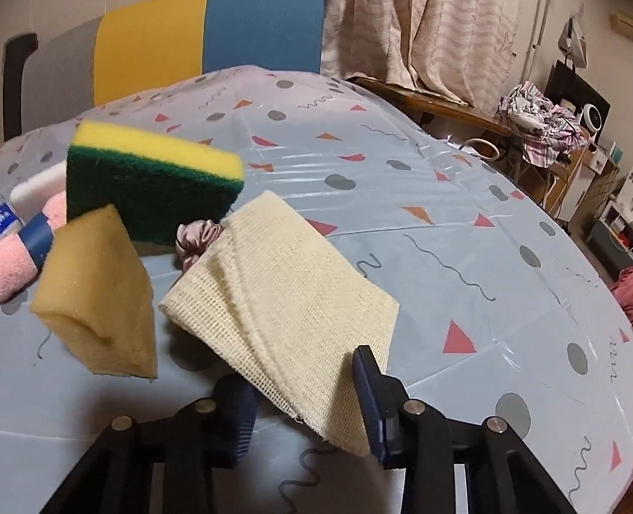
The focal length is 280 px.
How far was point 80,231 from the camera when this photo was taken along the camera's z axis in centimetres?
11.0

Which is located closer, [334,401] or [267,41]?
[334,401]

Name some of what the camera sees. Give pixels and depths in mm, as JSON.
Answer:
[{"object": "cream cloth", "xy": [283, 297], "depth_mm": 106}]

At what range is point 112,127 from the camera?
0.107m

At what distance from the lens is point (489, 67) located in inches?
37.05

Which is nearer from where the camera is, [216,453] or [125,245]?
[216,453]

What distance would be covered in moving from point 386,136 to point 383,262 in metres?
0.270

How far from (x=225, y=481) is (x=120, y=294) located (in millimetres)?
95

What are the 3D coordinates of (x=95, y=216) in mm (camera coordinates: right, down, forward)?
(-118, -24, 117)

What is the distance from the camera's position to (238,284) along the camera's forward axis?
0.096m

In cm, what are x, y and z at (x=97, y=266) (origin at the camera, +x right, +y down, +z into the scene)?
(-9.5, 0.2, 9.6)

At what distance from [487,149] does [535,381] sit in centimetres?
93.5

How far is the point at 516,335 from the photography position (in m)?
0.164

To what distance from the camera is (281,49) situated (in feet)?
2.371

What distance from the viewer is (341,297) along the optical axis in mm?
130

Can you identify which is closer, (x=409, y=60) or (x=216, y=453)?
(x=216, y=453)

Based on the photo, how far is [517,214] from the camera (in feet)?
1.001

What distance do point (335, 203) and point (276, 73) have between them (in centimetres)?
42.2
